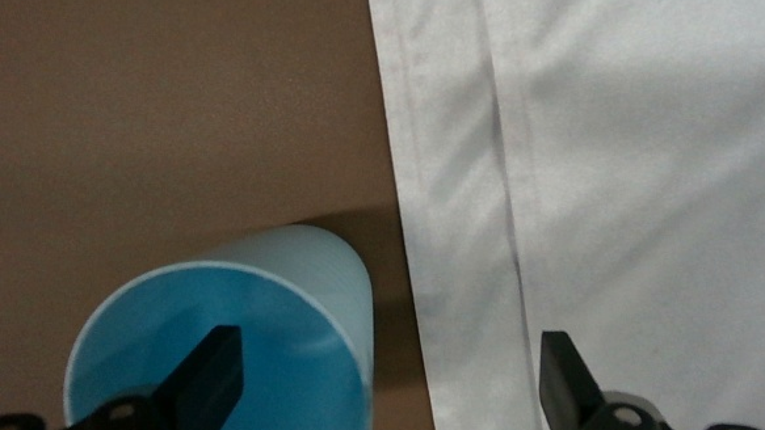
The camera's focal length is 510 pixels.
> Say the move that gets the fingers lined up with the blue cup. Use meters.
0.023 m left, then 0.035 m up
> sideways and vertical correction to aim the gripper at the cloth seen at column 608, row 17? Use meters.
0.080 m right, then 0.114 m up
> what's the forward distance to the cloth from the fingertips along the gripper's axis
Use meters.
0.037 m
> I'd like the distance from the camera to the blue cup. Use meters.
0.127 m
